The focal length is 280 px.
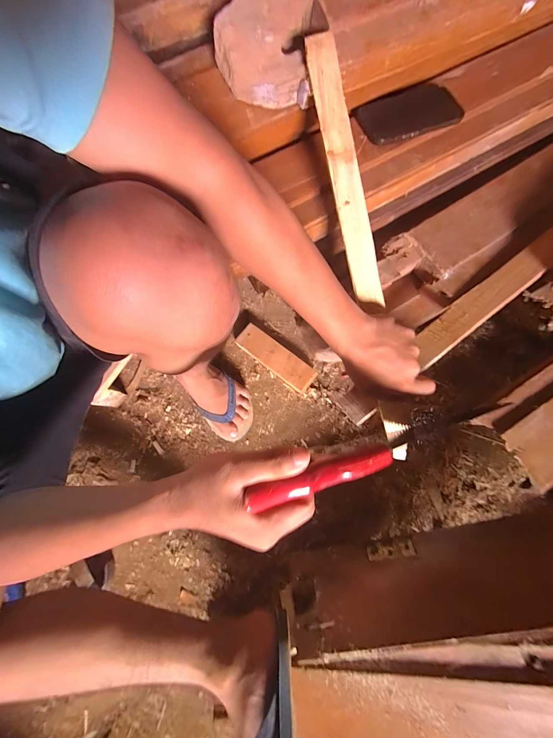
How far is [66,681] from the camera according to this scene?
34.1 cm

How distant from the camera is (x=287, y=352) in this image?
2.076 feet

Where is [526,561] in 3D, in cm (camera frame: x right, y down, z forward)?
(37.7, 29.0, 42.2)

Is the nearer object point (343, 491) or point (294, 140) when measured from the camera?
point (294, 140)

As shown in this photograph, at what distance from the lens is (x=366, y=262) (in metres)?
0.35

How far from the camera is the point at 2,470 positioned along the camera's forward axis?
365 mm

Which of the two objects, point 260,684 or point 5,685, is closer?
point 5,685

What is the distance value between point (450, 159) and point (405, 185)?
86mm

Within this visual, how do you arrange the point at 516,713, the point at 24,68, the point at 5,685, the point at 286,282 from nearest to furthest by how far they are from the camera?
the point at 24,68, the point at 286,282, the point at 5,685, the point at 516,713

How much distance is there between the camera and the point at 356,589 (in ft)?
1.44

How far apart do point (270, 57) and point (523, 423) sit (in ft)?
1.96

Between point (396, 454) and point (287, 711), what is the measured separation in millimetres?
365

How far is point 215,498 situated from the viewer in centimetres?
20.0

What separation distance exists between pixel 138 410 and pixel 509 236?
30.33 inches

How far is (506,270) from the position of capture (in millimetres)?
417

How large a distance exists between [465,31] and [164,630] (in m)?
0.93

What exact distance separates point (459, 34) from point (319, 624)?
0.85 meters

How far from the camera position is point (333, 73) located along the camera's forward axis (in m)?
0.33

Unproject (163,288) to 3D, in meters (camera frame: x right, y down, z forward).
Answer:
(-0.065, -0.047, 0.162)

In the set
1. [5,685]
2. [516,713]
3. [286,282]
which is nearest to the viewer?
[286,282]

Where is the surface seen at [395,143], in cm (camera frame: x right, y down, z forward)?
(17.5, -33.1, 41.0)

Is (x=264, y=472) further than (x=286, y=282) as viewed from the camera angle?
No

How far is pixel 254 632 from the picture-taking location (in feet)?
1.42
